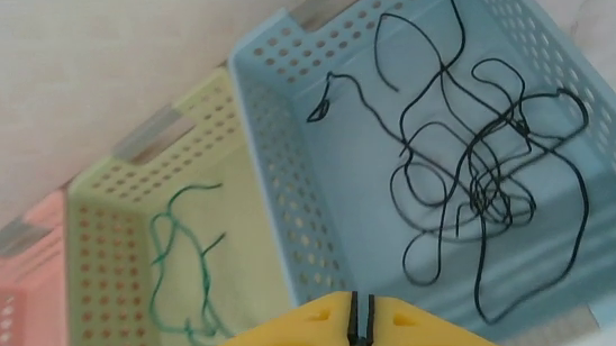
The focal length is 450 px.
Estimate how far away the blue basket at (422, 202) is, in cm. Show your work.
Real size ≈ 21.0 cm
Edges: (303, 302), (588, 65)
Apparent size = √((588 − 303)² + (302 − 65)²) = 371 px
Distance from the camera = focal length × real size / apparent size = 450 × 21.0 / 371 = 25.5 cm
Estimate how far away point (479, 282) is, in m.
0.295
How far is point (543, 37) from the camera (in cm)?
26.1
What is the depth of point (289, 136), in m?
0.376
